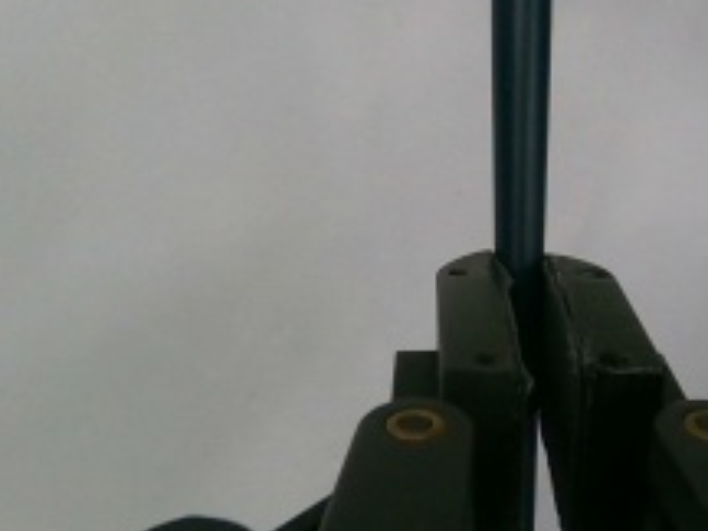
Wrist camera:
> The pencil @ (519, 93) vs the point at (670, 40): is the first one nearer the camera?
yes
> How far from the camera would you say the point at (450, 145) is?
15.8 cm
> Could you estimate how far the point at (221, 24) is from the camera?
16.3 cm
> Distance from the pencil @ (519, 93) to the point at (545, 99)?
0.4 cm
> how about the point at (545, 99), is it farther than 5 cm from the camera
yes
